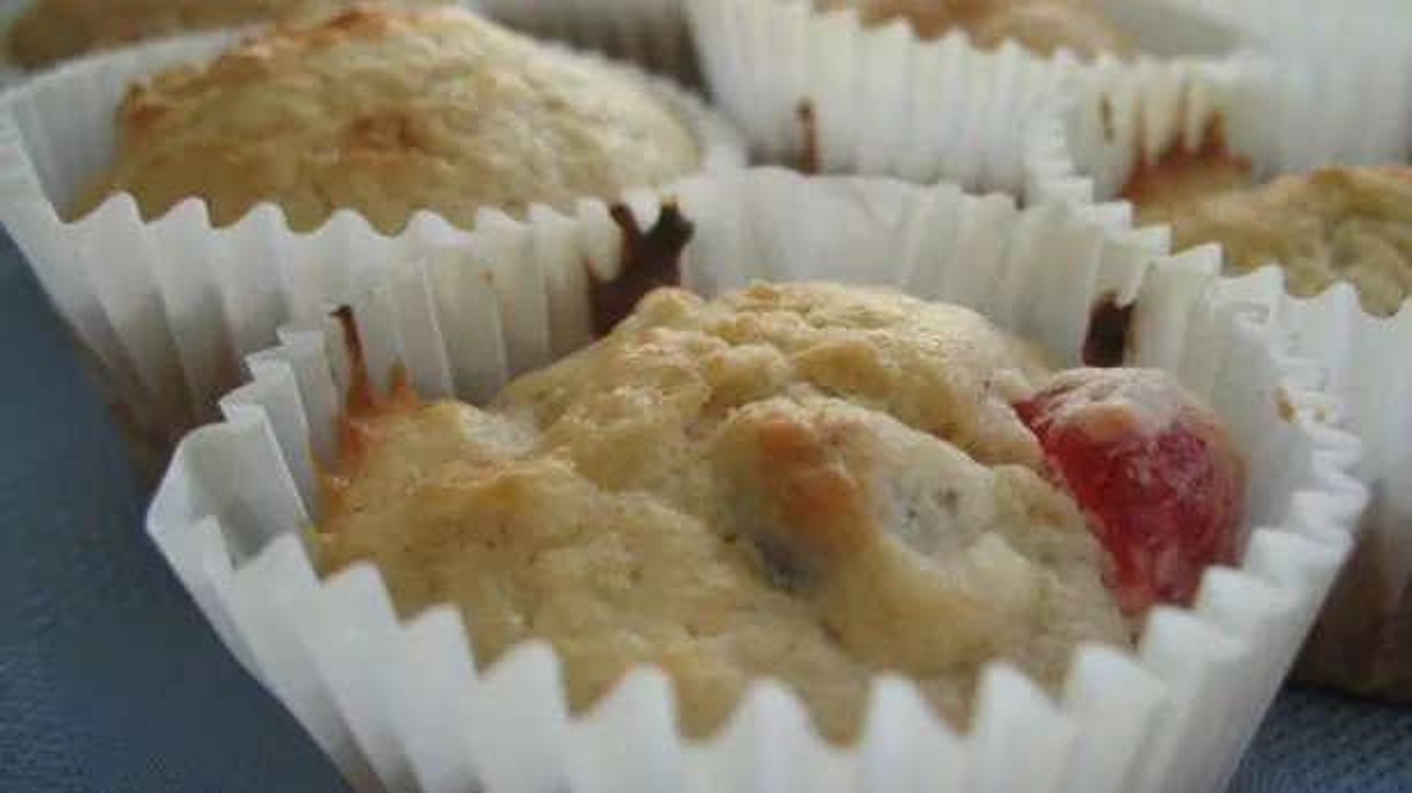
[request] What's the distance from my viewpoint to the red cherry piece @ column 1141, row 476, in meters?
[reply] about 0.17 m
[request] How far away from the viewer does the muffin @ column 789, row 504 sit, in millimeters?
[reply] about 163 mm
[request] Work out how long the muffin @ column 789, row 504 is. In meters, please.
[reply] about 0.06 m
